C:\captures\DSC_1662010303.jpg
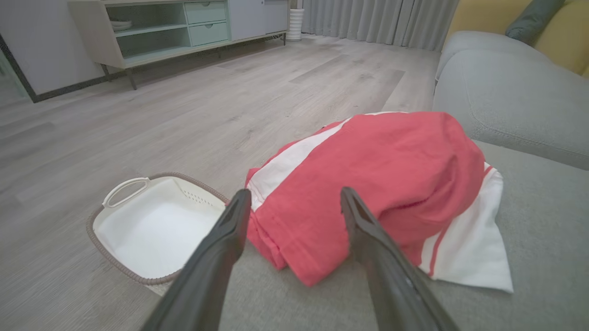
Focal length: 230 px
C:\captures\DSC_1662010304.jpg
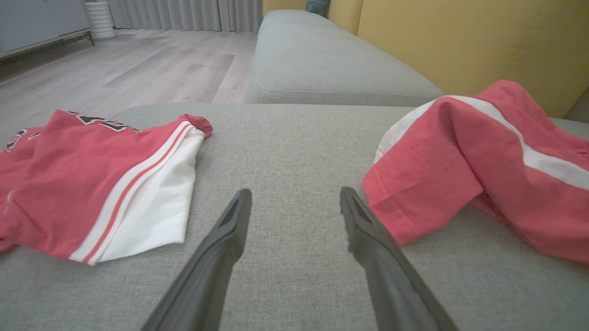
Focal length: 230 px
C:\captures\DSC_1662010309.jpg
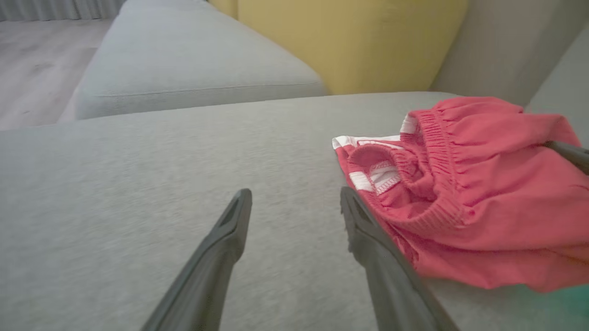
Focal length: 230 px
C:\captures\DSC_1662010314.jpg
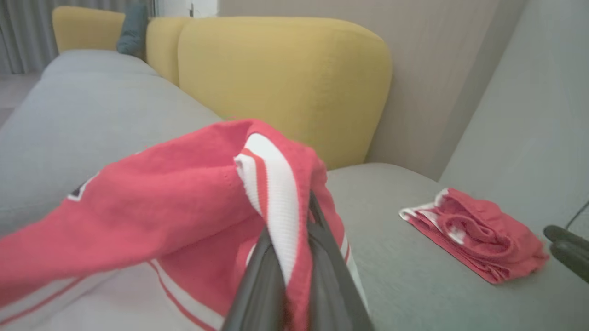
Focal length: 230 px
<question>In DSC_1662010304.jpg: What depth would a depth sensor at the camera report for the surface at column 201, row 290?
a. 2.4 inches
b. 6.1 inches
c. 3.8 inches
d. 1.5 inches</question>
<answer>a.</answer>
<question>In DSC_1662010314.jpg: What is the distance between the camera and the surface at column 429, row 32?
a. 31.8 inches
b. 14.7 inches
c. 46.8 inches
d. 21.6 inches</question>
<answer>d.</answer>
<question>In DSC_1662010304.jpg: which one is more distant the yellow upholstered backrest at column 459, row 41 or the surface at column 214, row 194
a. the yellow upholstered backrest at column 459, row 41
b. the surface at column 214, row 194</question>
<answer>a.</answer>
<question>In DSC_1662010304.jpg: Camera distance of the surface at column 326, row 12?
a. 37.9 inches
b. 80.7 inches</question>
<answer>b.</answer>
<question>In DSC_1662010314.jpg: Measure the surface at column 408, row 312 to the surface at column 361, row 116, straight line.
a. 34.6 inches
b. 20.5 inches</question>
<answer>b.</answer>
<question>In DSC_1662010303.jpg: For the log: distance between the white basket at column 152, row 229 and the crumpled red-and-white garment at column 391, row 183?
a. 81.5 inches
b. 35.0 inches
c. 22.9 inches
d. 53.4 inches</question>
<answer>c.</answer>
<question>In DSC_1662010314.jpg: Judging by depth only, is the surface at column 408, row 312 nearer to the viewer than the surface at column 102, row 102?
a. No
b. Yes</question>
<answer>b.</answer>
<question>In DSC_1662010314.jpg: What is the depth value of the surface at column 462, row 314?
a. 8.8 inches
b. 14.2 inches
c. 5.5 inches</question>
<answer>a.</answer>
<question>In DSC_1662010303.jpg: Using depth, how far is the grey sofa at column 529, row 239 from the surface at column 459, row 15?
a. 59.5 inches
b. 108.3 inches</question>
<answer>b.</answer>
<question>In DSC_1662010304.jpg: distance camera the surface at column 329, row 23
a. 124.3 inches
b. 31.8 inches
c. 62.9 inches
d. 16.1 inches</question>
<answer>c.</answer>
